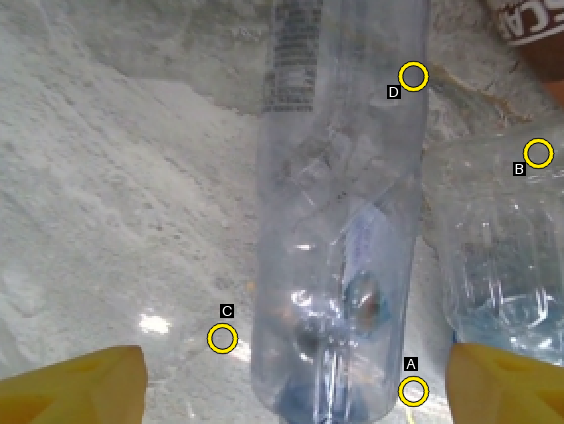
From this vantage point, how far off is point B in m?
0.119

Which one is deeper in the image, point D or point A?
point A

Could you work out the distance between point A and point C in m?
0.090

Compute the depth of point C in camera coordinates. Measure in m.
0.191

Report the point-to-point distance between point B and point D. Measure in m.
0.042

